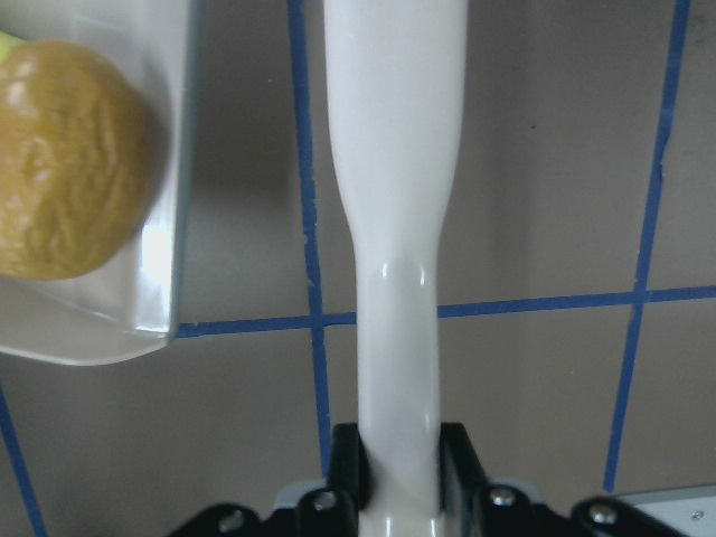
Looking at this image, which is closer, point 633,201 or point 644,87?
point 644,87

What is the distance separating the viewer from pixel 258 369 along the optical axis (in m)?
0.391

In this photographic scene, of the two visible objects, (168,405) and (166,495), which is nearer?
(168,405)

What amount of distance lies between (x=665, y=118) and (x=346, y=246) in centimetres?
23.5

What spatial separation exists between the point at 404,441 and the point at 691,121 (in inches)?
13.36

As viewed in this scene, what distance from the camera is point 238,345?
1.257ft

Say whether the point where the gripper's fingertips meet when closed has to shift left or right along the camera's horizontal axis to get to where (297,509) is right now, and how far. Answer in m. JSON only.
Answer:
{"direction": "left", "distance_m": 0.026}

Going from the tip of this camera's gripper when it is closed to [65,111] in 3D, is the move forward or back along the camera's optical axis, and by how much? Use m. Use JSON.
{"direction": "forward", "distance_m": 0.050}

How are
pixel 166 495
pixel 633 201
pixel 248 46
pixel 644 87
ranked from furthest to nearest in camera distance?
1. pixel 166 495
2. pixel 633 201
3. pixel 644 87
4. pixel 248 46

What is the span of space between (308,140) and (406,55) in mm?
219

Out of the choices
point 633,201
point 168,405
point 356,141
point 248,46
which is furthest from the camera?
point 168,405

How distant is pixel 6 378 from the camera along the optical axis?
0.377m

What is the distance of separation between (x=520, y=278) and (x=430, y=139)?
27.4 cm

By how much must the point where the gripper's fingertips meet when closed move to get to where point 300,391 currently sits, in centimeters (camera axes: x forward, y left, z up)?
(24.0, 6.0, -3.7)

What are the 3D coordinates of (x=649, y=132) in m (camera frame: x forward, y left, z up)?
(0.355, -0.196, 0.091)

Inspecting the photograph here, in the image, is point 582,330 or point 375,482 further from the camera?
point 582,330

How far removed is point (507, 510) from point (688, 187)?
1.140 ft

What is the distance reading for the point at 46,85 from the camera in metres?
0.205

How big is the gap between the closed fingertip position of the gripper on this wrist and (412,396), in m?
0.036

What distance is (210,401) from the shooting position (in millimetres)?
396

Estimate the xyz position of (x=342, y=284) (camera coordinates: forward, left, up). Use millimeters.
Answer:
(374, 16, -14)

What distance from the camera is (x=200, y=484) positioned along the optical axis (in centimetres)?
42.1

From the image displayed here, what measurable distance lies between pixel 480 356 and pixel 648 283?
0.138 m

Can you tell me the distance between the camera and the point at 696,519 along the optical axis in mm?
470

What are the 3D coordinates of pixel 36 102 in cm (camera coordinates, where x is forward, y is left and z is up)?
(20.4, 13.0, 6.5)

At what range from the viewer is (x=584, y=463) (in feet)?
1.458

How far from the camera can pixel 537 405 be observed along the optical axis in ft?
1.383
